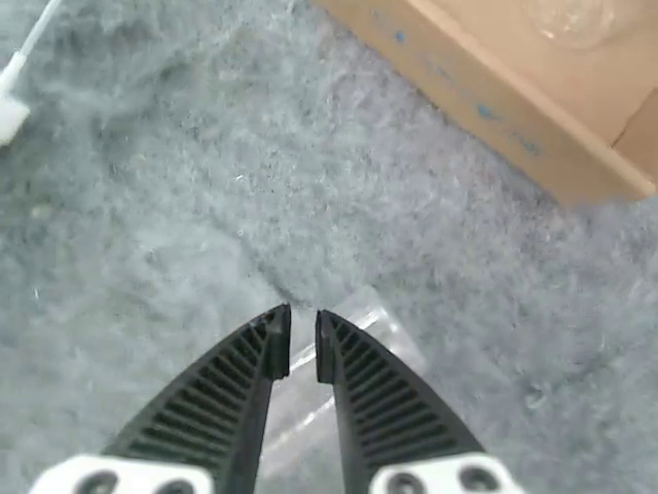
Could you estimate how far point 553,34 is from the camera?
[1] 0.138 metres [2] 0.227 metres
[2] 0.227 metres
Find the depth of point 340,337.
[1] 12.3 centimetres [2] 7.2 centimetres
[1] 12.3 centimetres
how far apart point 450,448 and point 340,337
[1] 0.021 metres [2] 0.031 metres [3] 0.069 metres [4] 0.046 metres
[4] 0.046 metres
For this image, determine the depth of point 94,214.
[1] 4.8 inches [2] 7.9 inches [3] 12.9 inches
[2] 7.9 inches
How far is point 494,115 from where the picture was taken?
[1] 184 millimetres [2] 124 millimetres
[1] 184 millimetres
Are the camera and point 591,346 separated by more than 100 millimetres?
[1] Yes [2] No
[1] Yes
